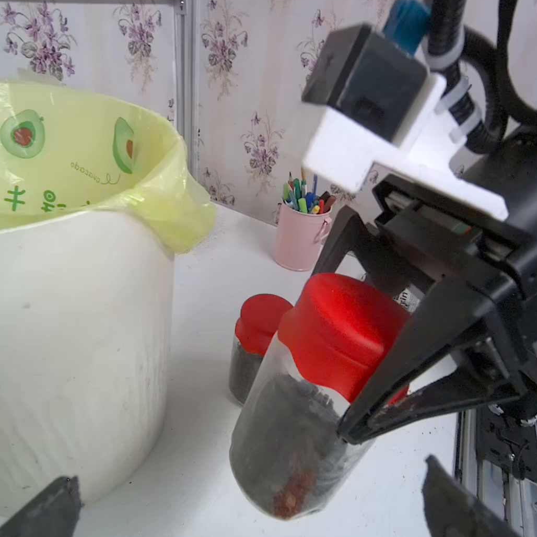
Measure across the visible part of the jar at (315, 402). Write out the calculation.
True span ≈ 14.1 cm
Opposite edges: (269, 514), (366, 284)
Span in the image = √((366 − 269)² + (514 − 284)²) = 250 px
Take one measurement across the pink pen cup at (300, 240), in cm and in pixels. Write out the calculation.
True span ≈ 10.7 cm
Opposite edges: (295, 270), (305, 213)
Span in the image = √((305 − 295)² + (270 − 213)²) = 58 px
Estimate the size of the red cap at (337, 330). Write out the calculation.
True span ≈ 5.8 cm
Opposite edges: (305, 377), (369, 285)
Span in the image = √((369 − 305)² + (377 − 285)²) = 112 px
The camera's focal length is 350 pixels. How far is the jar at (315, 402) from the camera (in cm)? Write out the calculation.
Distance = focal length × true span / span in the image = 350 × 14.1 / 250 = 19.7 cm
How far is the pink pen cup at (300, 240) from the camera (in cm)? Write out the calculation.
Distance = focal length × true span / span in the image = 350 × 10.7 / 58 = 64.6 cm
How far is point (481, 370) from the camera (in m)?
0.150
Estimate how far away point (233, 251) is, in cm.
71.3
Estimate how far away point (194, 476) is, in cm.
37.8
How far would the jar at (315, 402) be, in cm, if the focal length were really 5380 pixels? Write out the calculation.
Distance = focal length × true span / span in the image = 5380 × 14.1 / 250 = 303.4 cm
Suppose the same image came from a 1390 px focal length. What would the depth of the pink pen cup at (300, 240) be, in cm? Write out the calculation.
Distance = focal length × true span / span in the image = 1390 × 10.7 / 58 = 256.4 cm
